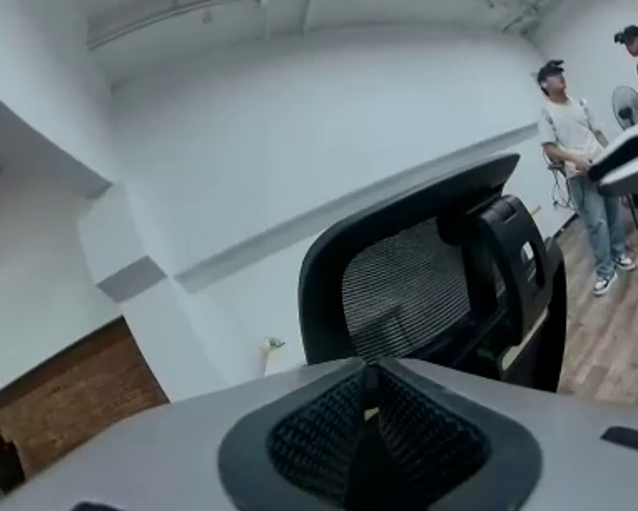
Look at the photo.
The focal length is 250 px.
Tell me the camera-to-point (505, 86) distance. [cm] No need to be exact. 219 centimetres.
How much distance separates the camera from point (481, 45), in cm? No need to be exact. I'd estimate 220 centimetres.
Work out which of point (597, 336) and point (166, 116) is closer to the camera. That would be point (597, 336).
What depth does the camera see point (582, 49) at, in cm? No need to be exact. The camera is 170 centimetres from point (582, 49).
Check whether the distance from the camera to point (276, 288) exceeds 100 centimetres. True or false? True
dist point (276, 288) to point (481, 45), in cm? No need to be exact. approx 383 centimetres
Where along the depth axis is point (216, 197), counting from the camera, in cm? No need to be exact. Close to 170 centimetres.
